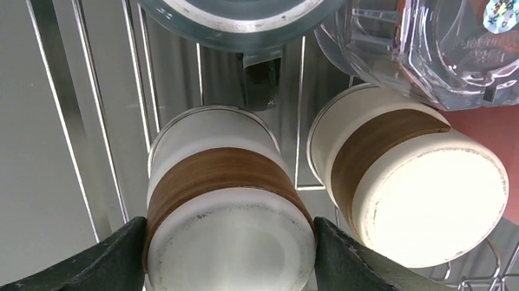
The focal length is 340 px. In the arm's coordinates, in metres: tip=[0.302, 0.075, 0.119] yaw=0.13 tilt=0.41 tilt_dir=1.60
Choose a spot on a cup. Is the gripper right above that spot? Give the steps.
Cup: pixel (228, 255)
Going straight down, the gripper lands at: (232, 224)
Error right in the image: about -0.003 m
Error up in the image: about 0.007 m (measured parallel to the ground, though from here the point appears below the landing spot)
Image right, in the arm's axes = (cos(yaw), sin(yaw)) = (cos(0.13), sin(0.13)) = (0.992, 0.130)
Image up, in the arm's axes = (-sin(yaw), cos(yaw)) = (-0.130, 0.992)
Move = error right * image right + error up * image up = -0.003 * (0.992, 0.130) + 0.007 * (-0.130, 0.992) = (-0.004, 0.007) m
Target = tip + move = (0.302, 0.075) + (-0.004, 0.007) = (0.298, 0.082) m
Distance to move = sqrt((-0.004)^2 + 0.007^2) = 0.008 m
Lined up (within 0.02 m)? 0.008 < 0.02, so yes
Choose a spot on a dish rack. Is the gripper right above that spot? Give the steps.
Dish rack: pixel (490, 277)
Going straight down, the gripper lands at: (232, 224)
Error right in the image: about 0.256 m
Error up in the image: about -0.144 m
Image right, in the arm's axes = (cos(yaw), sin(yaw)) = (cos(0.13), sin(0.13)) = (0.992, 0.130)
Image up, in the arm's axes = (-sin(yaw), cos(yaw)) = (-0.130, 0.992)
Move = error right * image right + error up * image up = 0.256 * (0.992, 0.130) + (-0.144) * (-0.130, 0.992) = (0.273, -0.110) m
Target = tip + move = (0.302, 0.075) + (0.273, -0.110) = (0.575, -0.035) m
Distance to move = sqrt(0.273^2 + (-0.110)^2) = 0.294 m
Lined up (within 0.02 m)? 0.294 >= 0.02, so no
